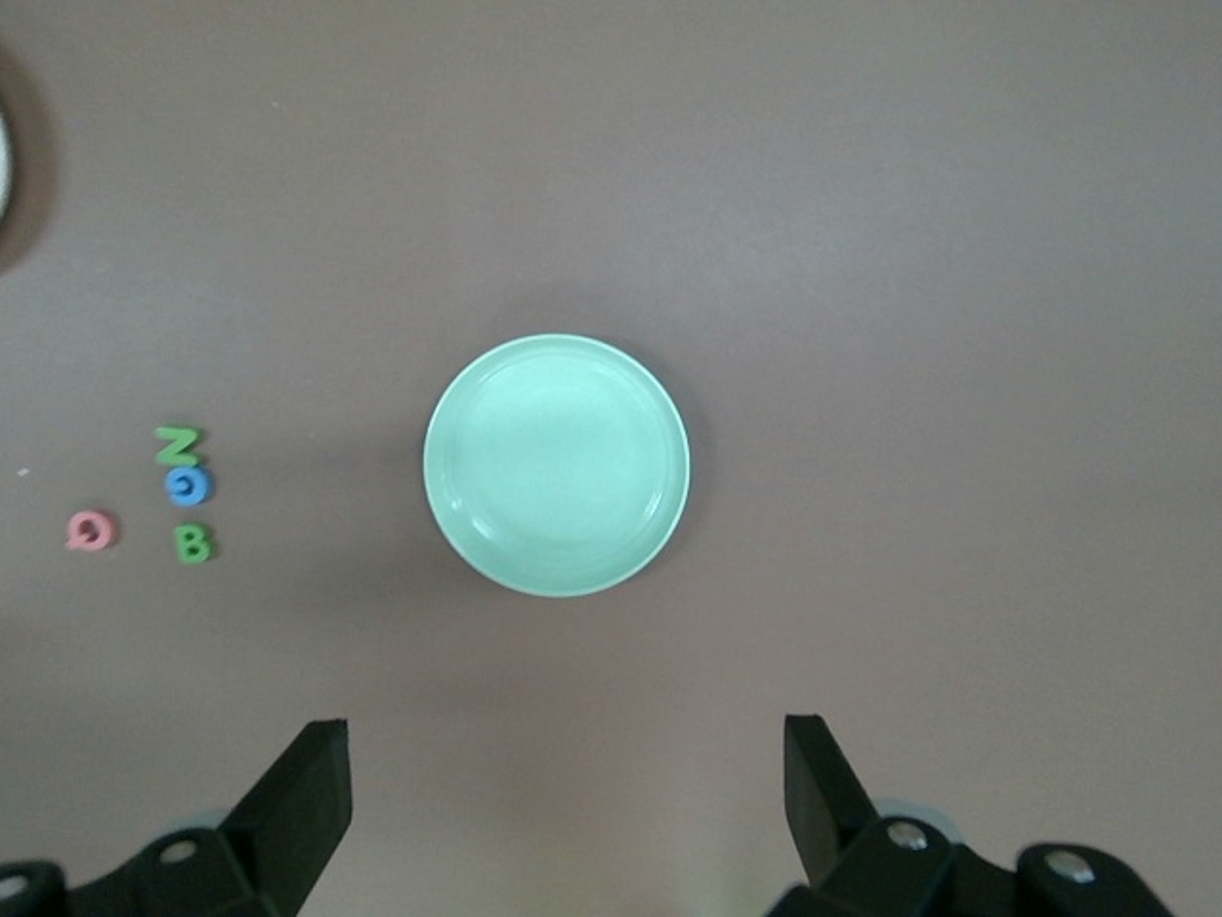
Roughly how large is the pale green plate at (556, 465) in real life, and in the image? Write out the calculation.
Actual size ≈ 19.9 cm
Edge pixels: (422, 466), (690, 466)
Size in pixels = 690 - 422 = 268 px
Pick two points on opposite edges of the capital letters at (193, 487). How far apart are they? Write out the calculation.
Actual size ≈ 3.8 cm
Edge pixels: (165, 487), (212, 487)
Size in pixels = 212 - 165 = 47 px
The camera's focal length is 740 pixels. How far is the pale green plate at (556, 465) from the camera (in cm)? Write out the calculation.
Depth = focal length * actual size / size in pixels = 740 * 19.9 / 268 = 54.9 cm
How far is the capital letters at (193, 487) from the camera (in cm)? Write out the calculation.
Depth = focal length * actual size / size in pixels = 740 * 3.8 / 47 = 59.8 cm
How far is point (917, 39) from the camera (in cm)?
51.5
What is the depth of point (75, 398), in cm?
57.4
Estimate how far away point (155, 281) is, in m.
0.557
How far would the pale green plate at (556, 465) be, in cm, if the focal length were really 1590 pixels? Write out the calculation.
Depth = focal length * actual size / size in pixels = 1590 * 19.9 / 268 = 118.1 cm
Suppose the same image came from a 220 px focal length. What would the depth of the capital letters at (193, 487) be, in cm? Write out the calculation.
Depth = focal length * actual size / size in pixels = 220 * 3.8 / 47 = 17.8 cm
